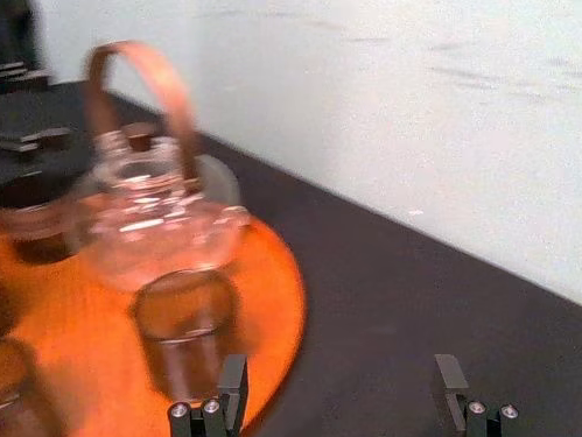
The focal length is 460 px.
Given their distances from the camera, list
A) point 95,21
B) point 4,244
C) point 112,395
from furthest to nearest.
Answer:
point 95,21
point 4,244
point 112,395

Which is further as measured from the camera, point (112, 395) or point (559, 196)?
point (559, 196)

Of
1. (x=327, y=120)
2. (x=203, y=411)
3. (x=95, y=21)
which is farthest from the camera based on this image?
(x=95, y=21)

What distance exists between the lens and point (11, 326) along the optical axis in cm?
35.7

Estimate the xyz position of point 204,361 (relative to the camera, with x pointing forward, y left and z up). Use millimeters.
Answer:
(277, 51, -86)

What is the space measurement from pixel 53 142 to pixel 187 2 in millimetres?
318

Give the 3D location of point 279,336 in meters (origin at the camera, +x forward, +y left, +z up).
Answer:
(0.344, 0.008, -0.089)

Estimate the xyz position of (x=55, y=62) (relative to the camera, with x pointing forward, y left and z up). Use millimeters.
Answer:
(997, 489, 325)

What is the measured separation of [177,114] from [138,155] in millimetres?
70

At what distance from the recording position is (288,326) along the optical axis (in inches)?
13.87

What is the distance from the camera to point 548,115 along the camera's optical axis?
0.345 m

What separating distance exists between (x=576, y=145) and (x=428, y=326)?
18.1 cm

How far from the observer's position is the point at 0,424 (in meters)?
0.229

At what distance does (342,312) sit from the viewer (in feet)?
1.209

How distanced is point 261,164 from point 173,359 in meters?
0.362

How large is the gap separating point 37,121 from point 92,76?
41.4cm

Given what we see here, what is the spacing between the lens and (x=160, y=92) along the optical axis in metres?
0.315

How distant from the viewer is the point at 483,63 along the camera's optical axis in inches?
14.45

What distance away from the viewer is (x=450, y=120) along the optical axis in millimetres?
406

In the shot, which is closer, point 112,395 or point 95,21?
point 112,395

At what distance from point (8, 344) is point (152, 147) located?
17.2 centimetres

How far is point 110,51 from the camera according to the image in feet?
1.146
